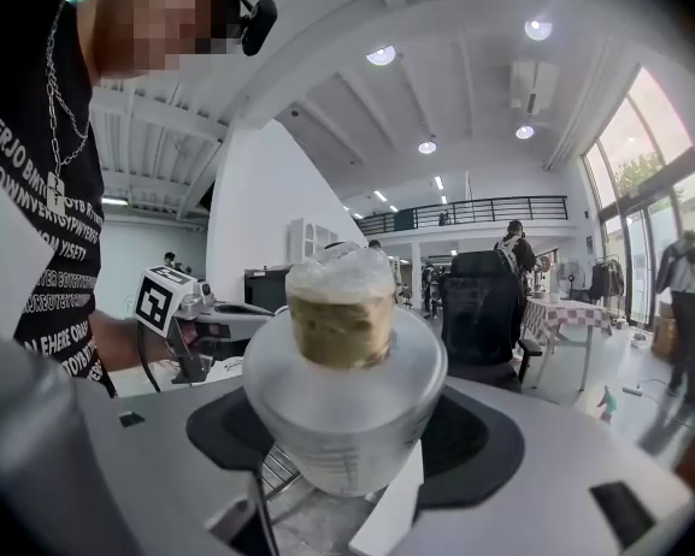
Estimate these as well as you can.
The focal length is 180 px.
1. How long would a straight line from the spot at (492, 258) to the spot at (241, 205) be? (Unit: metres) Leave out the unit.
1.87
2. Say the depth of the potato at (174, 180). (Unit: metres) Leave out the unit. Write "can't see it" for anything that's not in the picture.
can't see it
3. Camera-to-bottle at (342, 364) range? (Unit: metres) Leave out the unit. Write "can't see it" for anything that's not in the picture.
0.06
